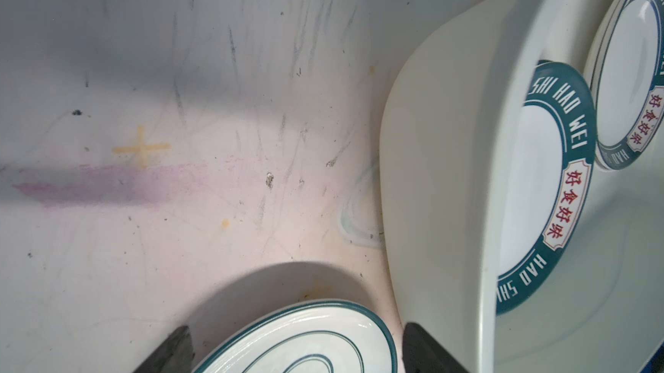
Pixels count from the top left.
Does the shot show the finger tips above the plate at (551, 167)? No.
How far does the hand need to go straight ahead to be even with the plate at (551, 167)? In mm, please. Roughly 137 mm.
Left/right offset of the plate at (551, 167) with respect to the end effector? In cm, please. Right: 21.8 cm.
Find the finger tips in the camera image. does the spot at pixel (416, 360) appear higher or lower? Lower.
